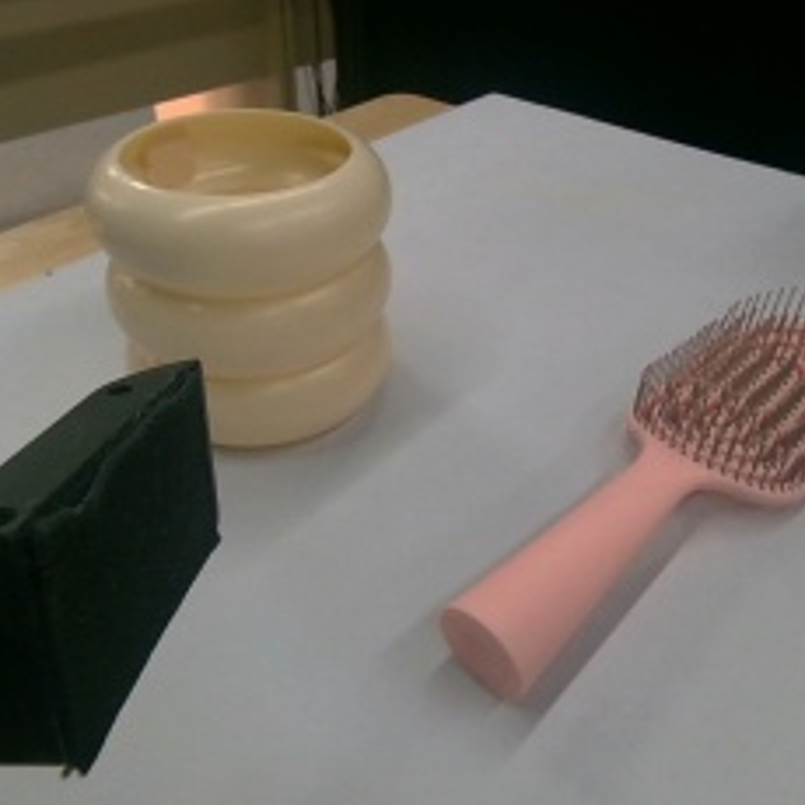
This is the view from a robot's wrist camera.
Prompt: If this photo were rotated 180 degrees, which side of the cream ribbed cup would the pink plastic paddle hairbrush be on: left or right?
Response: Left

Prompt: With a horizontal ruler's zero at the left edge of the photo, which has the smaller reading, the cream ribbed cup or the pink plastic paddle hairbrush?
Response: The cream ribbed cup

